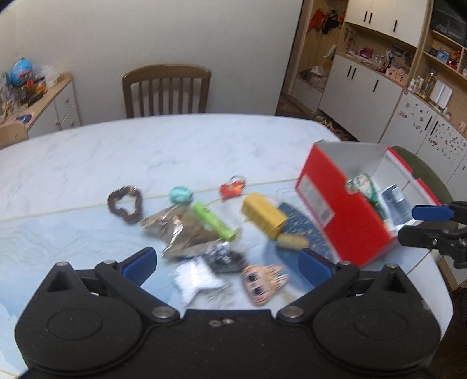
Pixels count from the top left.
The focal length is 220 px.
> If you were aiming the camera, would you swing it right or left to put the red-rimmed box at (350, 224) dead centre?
right
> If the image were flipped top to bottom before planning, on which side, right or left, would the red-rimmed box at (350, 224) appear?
right
